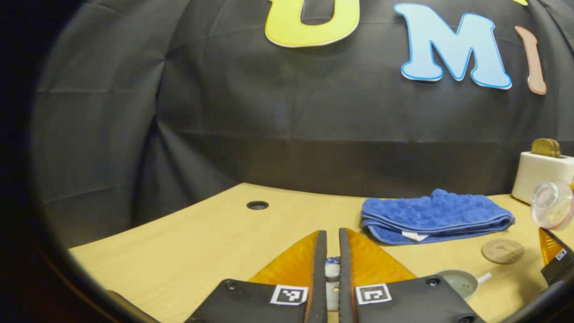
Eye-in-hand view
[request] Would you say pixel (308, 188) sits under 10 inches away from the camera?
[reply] no
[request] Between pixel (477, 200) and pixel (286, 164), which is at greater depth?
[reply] pixel (286, 164)
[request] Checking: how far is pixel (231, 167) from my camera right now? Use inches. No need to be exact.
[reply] 25 inches
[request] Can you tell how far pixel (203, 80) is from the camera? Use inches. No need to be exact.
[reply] 23 inches
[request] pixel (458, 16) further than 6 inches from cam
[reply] yes
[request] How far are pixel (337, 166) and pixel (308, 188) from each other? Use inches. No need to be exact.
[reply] 5 inches
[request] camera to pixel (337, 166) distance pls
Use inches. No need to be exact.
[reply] 21 inches
